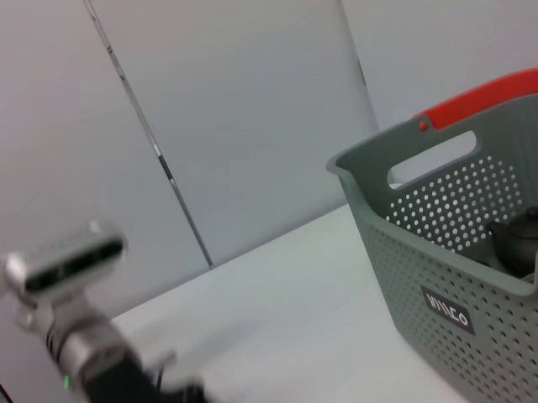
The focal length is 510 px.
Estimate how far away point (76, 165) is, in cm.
77.6
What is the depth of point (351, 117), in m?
0.881
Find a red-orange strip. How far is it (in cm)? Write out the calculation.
Position in the image: (480, 96)
Endpoints: (474, 88), (482, 109)
Size in pixels = sqrt((482 - 474)^2 + (109 - 88)^2) = 22 px
Physical size ≈ 2.4 cm
Depth = focal length * physical size / size in pixels = 510 * 2.4 / 22 = 55.6 cm
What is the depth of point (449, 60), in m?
0.674
